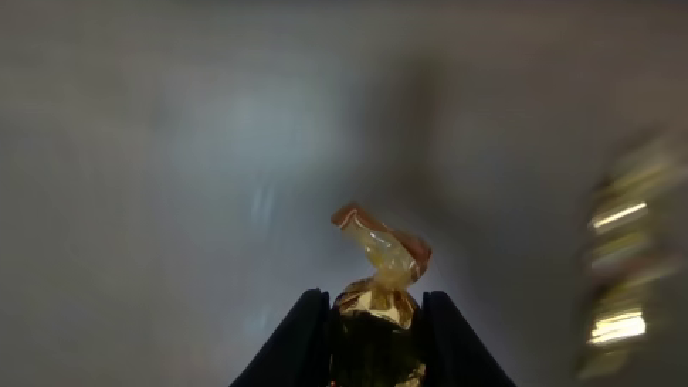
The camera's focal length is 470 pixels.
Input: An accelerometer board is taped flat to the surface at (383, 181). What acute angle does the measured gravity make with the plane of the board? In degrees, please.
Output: 90
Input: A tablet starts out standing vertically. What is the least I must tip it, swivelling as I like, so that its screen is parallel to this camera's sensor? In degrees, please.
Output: 81
